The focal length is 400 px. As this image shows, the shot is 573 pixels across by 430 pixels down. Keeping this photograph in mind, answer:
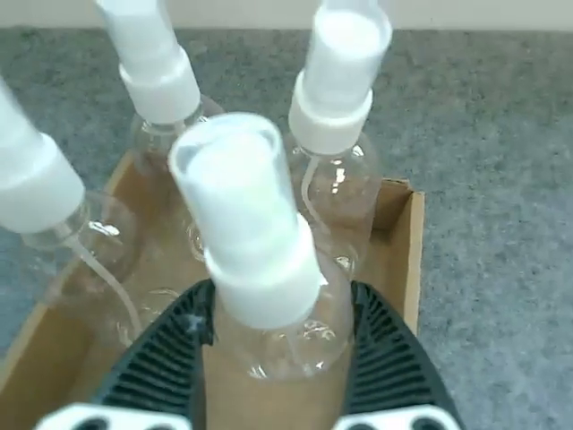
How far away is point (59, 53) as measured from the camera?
0.323 m

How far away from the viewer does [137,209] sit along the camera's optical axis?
0.220m

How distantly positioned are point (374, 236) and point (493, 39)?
0.208 metres

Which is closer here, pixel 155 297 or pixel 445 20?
pixel 155 297

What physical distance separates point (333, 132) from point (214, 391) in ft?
0.451

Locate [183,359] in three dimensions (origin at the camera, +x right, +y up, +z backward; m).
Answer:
(-0.026, -0.032, -0.091)

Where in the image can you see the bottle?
(257,255)

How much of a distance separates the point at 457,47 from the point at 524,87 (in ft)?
0.193

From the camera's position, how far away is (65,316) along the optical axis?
17.9cm

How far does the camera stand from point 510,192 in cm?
24.0

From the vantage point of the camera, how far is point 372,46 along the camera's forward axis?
86 mm

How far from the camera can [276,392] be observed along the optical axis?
18.4 centimetres

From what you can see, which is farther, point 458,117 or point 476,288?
point 458,117

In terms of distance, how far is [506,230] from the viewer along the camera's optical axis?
22.6 centimetres

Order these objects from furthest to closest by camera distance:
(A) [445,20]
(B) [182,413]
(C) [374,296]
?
1. (A) [445,20]
2. (C) [374,296]
3. (B) [182,413]

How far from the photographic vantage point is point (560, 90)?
0.284 m

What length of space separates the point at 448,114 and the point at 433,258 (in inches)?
4.40

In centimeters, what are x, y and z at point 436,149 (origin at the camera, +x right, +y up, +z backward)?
(8.9, 4.2, -25.9)
